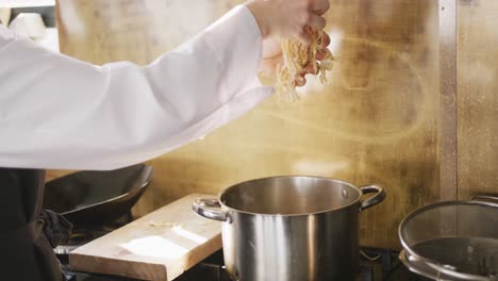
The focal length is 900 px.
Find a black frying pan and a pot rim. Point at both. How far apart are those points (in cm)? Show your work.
Black frying pan: pixel (97, 194), depth: about 185.5 cm
Pot rim: pixel (292, 215), depth: about 135.2 cm
Gap across the image: about 37.9 cm
Depth gap = 185.5 - 135.2 = 50.3 cm
Straight-line distance = sqrt(gap across the image^2 + depth gap^2) = sqrt(37.9^2 + 50.3^2) = 63.0 cm
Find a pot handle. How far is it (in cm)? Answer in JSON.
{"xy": [210, 210], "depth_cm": 142.7}
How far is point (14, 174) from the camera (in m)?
1.343
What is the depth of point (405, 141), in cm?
160.5
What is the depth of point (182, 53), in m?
1.254
